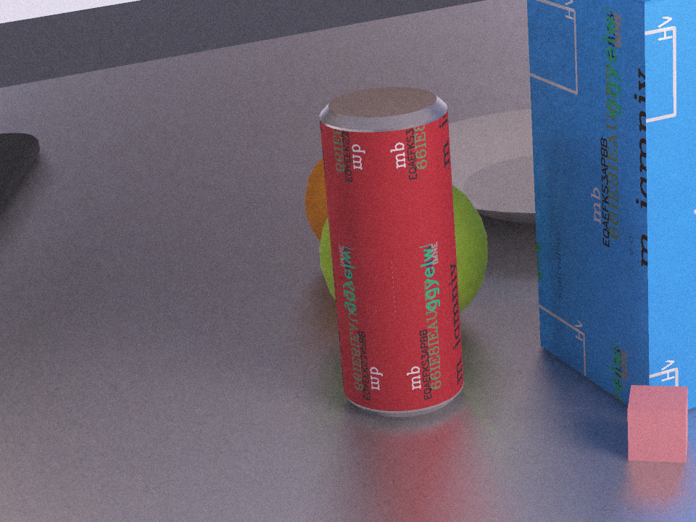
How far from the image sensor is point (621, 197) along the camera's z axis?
656mm

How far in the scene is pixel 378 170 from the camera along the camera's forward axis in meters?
0.65

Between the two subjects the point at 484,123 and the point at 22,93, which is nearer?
the point at 484,123

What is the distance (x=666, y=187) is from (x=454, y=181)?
33.1cm

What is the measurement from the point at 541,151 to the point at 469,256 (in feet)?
0.22

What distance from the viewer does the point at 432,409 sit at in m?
0.70

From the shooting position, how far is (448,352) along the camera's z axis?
27.20 inches

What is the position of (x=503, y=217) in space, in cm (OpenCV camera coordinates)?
(8.7, -2.4, 90.3)

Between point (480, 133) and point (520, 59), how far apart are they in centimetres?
24.2

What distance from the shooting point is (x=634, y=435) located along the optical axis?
0.64m

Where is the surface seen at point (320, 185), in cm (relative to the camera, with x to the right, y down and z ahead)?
(-1.5, -3.9, 84.4)

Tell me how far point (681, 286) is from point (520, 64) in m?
0.59

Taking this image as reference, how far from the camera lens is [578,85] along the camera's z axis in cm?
66.8

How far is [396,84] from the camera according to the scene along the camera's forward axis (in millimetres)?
1206

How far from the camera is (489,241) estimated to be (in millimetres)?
885

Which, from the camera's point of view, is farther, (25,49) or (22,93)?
(25,49)

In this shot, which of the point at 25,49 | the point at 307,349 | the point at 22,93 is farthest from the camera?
the point at 25,49
